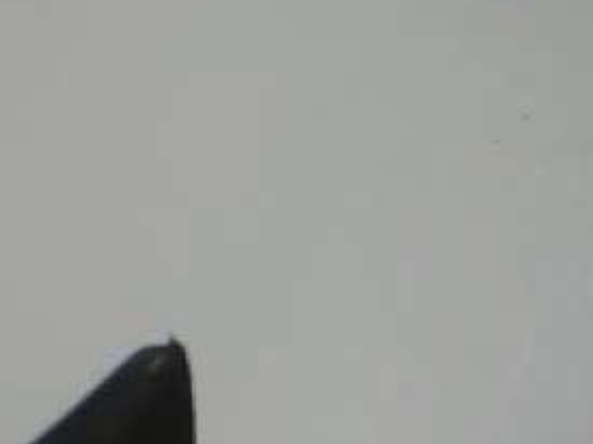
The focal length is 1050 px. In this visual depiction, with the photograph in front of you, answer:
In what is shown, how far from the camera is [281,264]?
37.4 cm

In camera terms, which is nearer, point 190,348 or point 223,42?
point 190,348

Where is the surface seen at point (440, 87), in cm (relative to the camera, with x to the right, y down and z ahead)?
(5.7, -5.4, 41.5)

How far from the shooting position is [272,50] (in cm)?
43.6

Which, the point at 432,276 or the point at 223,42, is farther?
the point at 223,42

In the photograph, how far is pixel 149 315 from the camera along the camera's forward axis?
0.37m

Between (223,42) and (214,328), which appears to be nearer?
(214,328)

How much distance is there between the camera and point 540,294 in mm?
355

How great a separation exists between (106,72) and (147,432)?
1.143ft

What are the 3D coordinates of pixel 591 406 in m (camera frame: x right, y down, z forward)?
(0.093, 0.058, 0.330)

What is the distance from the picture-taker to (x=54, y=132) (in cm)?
42.2

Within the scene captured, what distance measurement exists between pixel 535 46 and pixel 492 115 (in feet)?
0.14

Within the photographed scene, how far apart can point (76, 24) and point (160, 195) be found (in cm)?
10.3

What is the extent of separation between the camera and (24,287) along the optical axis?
38.1cm

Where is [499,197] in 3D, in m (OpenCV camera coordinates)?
(0.074, -0.009, 0.380)

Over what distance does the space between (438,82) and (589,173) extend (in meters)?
0.07

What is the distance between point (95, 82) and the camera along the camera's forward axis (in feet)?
1.43

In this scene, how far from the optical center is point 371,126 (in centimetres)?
40.7

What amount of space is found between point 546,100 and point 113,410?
12.95 inches

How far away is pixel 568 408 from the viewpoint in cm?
33.1

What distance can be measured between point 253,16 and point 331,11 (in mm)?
33
